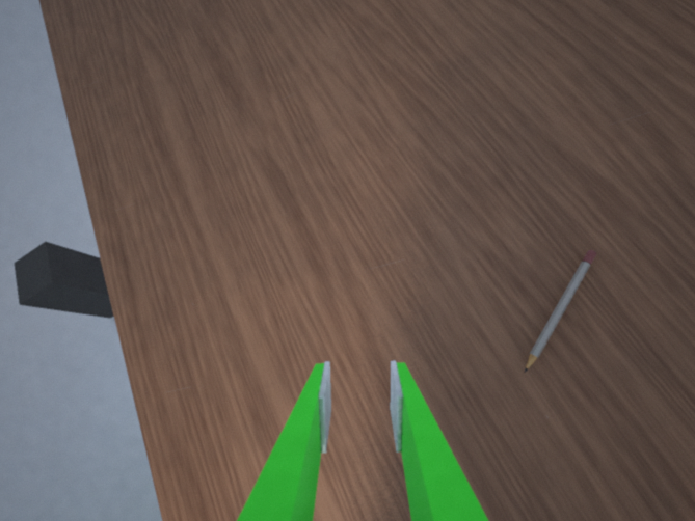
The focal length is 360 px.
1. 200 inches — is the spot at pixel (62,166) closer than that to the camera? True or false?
true
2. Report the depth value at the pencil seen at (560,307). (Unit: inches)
I'd estimate 13.3 inches.
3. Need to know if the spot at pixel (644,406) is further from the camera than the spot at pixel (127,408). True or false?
false
